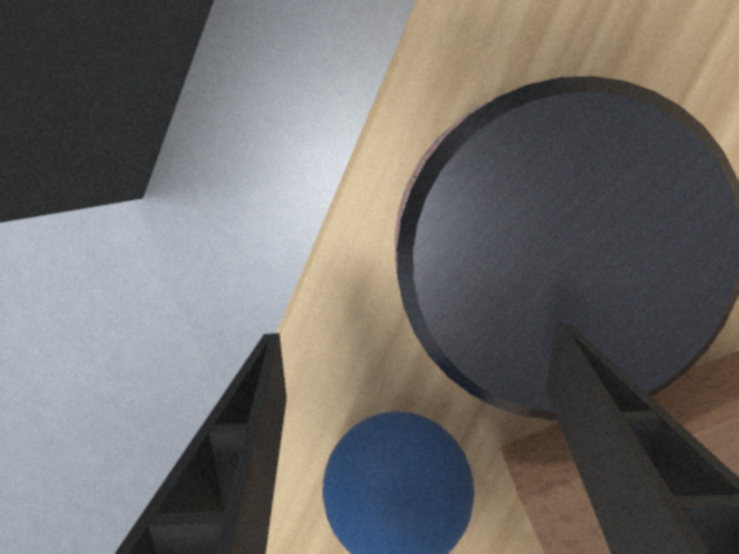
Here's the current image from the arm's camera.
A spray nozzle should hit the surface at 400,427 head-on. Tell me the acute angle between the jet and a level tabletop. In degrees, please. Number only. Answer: 12
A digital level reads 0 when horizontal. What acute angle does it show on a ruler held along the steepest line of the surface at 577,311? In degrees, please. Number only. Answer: 0
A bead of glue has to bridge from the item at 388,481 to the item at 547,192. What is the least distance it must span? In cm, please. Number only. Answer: 1.6
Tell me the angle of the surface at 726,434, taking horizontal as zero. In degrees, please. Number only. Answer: 0
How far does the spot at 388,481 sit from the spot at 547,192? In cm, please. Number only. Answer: 8.1
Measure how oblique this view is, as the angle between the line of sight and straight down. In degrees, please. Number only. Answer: 11
